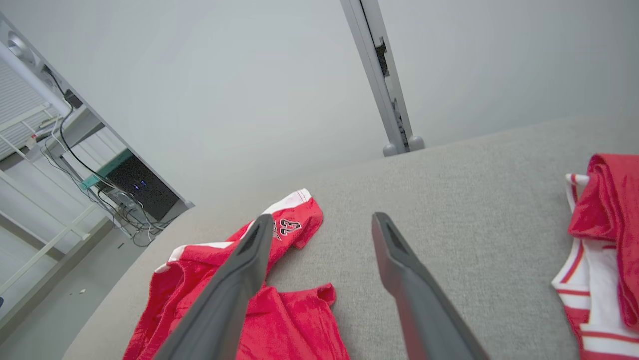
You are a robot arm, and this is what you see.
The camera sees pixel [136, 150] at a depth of 985 mm.
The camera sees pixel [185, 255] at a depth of 384 mm.
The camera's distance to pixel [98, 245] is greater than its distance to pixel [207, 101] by 1028 mm.
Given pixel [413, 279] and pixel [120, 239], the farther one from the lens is pixel [120, 239].
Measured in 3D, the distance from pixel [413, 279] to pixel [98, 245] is 2422 mm.
